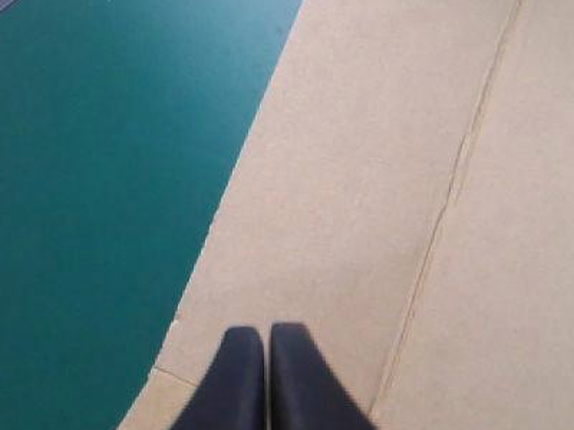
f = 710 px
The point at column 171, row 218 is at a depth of 39 cm.
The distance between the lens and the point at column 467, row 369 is 30 cm.
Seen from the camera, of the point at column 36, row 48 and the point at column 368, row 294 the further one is the point at column 36, row 48.
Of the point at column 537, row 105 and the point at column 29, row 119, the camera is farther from the point at column 29, row 119.
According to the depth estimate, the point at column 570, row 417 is 28 cm from the camera.
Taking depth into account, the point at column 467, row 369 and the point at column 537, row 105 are 12 cm apart.
